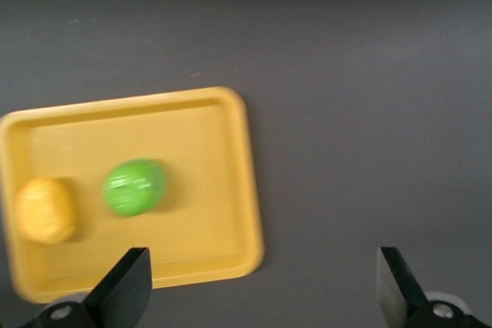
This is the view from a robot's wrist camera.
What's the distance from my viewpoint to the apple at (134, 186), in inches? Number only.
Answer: 19.4
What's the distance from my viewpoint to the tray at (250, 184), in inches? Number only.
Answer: 21.3
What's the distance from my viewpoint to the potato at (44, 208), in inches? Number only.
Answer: 19.1
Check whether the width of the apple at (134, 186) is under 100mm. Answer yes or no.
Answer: Yes.
